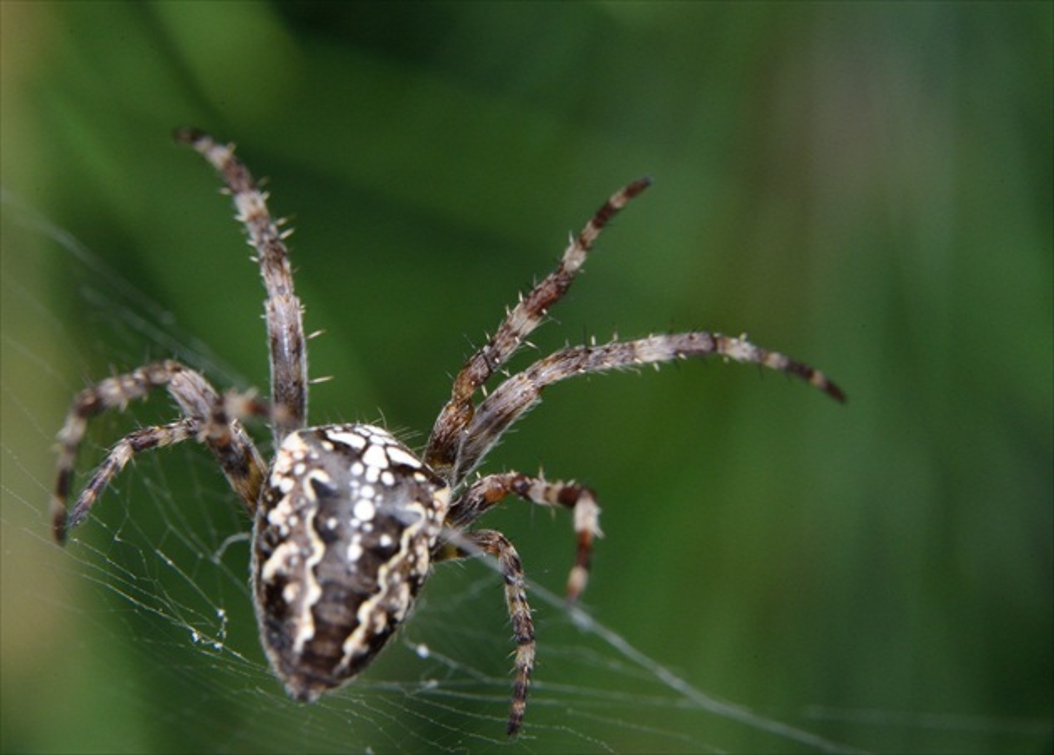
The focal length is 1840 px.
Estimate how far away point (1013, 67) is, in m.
0.086
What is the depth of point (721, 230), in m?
0.086
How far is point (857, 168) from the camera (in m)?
0.086
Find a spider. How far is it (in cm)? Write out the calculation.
Location: (367, 477)
Opposite edges: (52, 518), (835, 390)
Size in pixels = √((835 - 52)² + (518 - 390)²) = 793 px
Actual size ≈ 3.3 cm
Distance = focal length × actual size / size in pixels = 1840 × 3.3 / 793 = 7.7 cm
